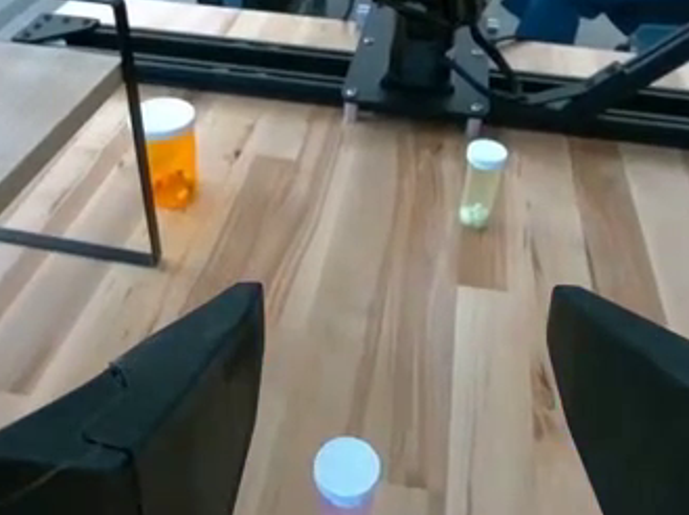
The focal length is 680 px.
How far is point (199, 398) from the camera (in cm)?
7.1
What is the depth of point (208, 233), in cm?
46.3
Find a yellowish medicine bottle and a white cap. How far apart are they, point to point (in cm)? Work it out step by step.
Yellowish medicine bottle: at (170, 114), depth ≈ 46.1 cm
White cap: at (346, 465), depth ≈ 26.8 cm
Offset in the image plane ≈ 20.5 cm
Depth offset = 46.1 − 26.8 = 19.3 cm
Total distance = √(offset in the image plane² + depth offset²) = √(20.5² + 19.3²) = 28.2 cm
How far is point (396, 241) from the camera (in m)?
0.47
